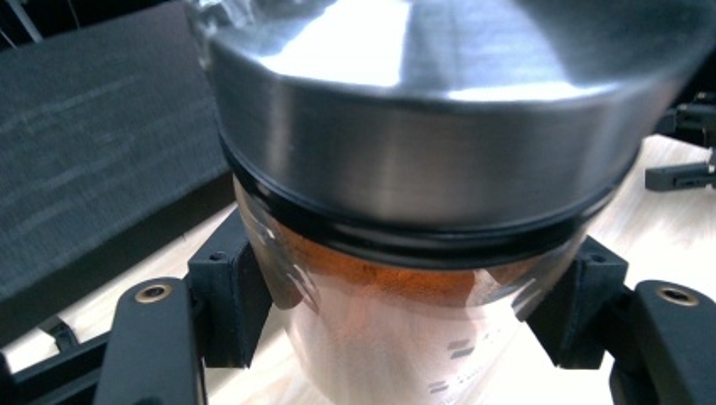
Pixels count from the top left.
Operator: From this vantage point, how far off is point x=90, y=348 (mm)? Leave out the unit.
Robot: 66
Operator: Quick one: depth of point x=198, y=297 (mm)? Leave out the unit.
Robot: 75
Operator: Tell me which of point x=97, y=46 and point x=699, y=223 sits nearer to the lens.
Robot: point x=97, y=46
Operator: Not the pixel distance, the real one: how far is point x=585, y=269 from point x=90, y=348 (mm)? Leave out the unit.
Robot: 96
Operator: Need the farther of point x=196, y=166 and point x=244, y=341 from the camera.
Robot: point x=196, y=166
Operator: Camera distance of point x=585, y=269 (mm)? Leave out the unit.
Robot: 74
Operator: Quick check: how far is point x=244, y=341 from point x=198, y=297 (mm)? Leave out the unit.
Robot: 14
